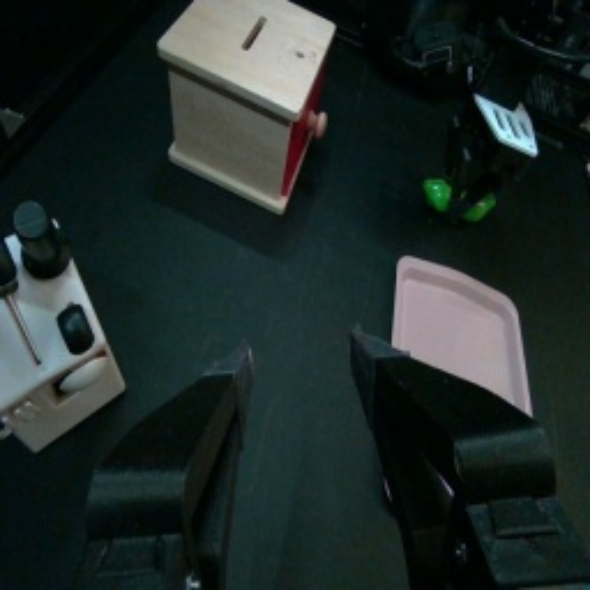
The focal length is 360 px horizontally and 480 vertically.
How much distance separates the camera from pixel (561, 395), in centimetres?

40.0

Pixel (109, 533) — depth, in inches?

2.7

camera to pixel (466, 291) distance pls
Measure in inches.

16.7

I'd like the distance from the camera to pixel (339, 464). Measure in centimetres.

32.9

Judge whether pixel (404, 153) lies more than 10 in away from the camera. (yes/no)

Yes

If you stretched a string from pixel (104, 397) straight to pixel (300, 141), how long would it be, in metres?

0.287

